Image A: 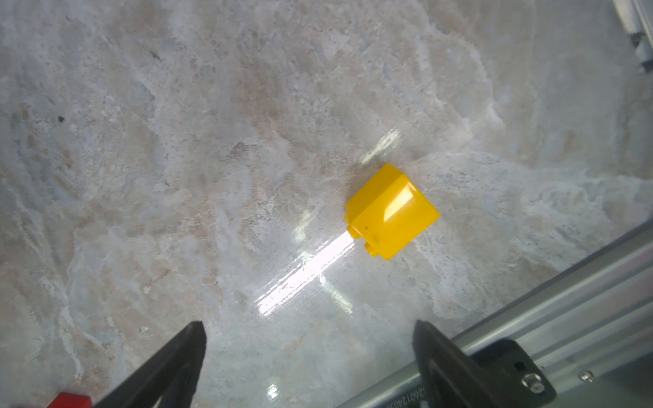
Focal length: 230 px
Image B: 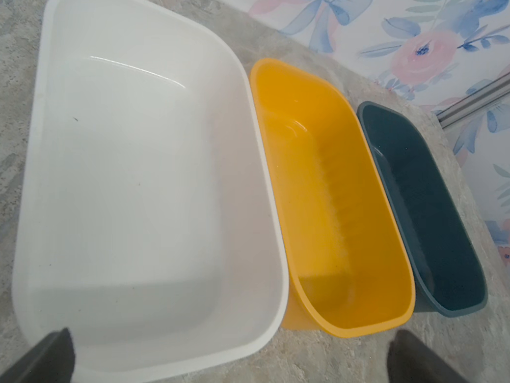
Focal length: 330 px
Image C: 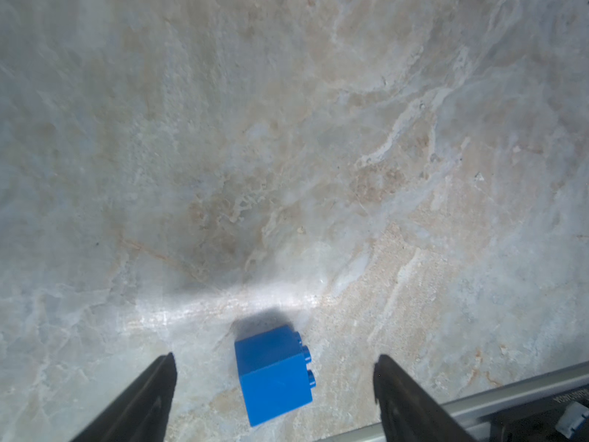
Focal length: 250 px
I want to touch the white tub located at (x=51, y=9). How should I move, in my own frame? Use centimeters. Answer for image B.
left 11.1; up 7.3; forward 16.8
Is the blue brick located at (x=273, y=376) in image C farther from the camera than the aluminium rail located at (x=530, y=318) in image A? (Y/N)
N
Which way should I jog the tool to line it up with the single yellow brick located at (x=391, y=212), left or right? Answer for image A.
right
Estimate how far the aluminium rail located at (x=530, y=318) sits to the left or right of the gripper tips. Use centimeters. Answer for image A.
right 17.0
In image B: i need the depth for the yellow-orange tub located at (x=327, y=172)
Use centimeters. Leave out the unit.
40.5
